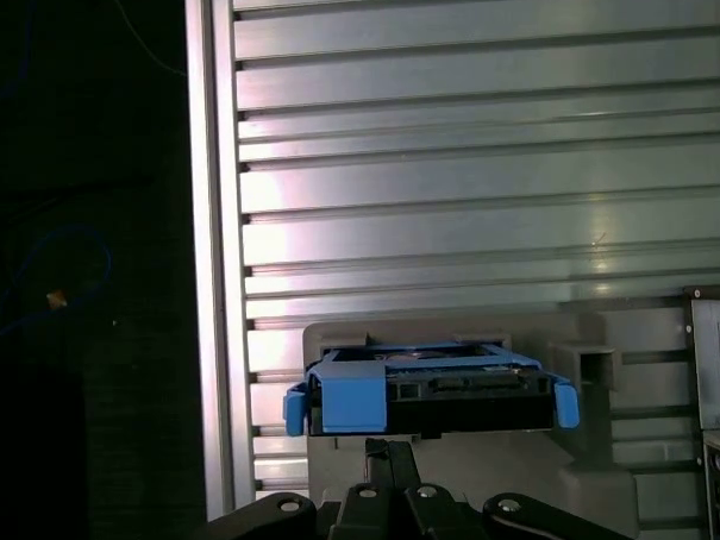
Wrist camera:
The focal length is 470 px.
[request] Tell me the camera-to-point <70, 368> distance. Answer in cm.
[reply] ~119.0cm
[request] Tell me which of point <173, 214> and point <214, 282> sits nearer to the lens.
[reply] point <214, 282>
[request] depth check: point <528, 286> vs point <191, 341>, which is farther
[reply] point <191, 341>
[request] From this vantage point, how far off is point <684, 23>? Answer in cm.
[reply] ~34.7cm
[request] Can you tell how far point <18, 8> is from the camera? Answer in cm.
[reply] ~125.1cm
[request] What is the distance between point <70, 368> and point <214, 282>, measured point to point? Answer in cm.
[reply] ~107.2cm
